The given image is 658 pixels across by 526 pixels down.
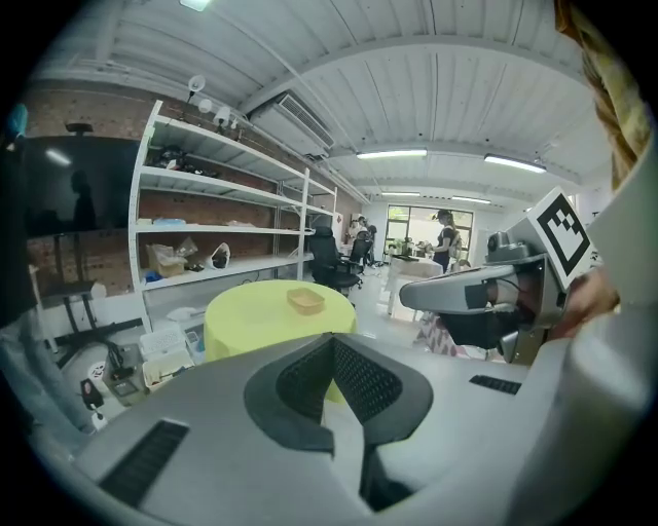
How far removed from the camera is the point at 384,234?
6.30 m

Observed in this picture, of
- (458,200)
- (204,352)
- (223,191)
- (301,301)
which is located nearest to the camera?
(301,301)

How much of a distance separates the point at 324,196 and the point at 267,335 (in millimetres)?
3834

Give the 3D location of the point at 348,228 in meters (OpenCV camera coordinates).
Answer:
(0.650, -1.189, 5.570)

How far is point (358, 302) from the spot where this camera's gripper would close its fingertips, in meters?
2.59

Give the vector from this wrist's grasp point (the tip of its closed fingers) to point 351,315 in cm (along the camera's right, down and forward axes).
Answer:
(7.5, 16.5, 48.3)

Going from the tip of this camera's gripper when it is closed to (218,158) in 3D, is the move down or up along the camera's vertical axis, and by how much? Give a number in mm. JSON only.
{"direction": "up", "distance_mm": 1294}

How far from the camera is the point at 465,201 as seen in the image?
4710 millimetres

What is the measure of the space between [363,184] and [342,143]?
2.07 metres

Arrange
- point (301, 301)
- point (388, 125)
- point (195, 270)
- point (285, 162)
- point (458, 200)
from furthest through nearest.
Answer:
point (458, 200), point (285, 162), point (388, 125), point (195, 270), point (301, 301)

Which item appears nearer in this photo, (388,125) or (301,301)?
(301,301)

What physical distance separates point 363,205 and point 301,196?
4099 mm

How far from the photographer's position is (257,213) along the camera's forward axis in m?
2.27

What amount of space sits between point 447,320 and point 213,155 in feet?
7.51

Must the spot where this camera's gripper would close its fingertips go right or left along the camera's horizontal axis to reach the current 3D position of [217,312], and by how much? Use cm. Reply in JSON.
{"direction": "left", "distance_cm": 42.3}

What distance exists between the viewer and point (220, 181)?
1.15 m

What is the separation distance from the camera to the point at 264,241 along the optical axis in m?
2.48

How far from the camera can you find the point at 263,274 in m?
2.53

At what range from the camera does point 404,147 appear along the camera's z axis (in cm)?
230.5

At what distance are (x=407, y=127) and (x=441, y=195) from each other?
378.5 cm

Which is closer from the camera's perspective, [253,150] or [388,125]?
[253,150]

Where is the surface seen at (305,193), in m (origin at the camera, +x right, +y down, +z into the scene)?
(-0.372, -1.033, 2.246)

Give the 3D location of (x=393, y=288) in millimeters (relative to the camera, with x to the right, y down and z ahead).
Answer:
(839, 363, 1967)

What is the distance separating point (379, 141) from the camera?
8.093 ft

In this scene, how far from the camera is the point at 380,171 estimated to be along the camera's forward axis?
3812mm

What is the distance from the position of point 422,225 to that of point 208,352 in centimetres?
688.9
